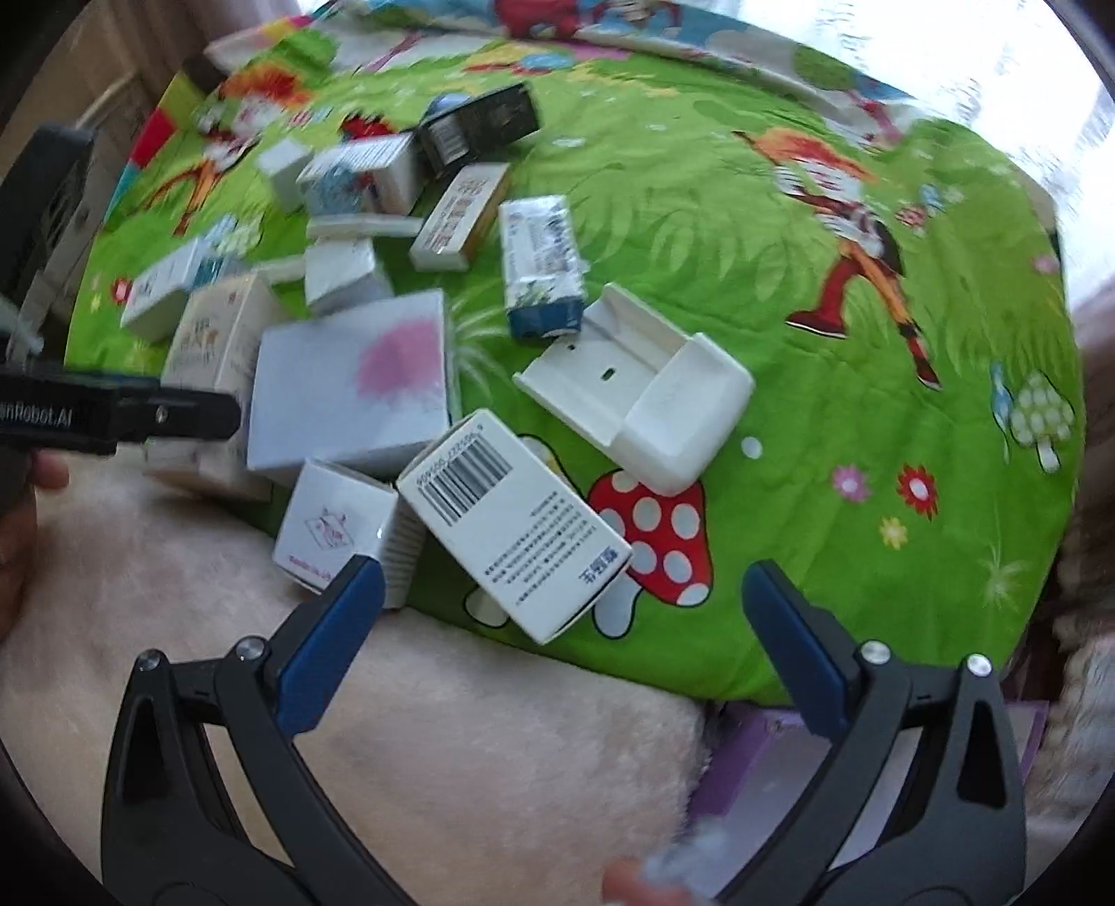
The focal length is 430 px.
Query: 27 millimetres wide hole, the barcoded box @ 536,548 pass or not
True or false?
Result: false
Query: How long is the barcoded box @ 536,548 please (millimetres)?
Result: Measured end to end, the barcoded box @ 536,548 is approximately 70 millimetres.
Query: Distance of the barcoded box @ 536,548 from the lens (millimetres)?
Result: The distance from the camera to the barcoded box @ 536,548 comes out to 123 millimetres.
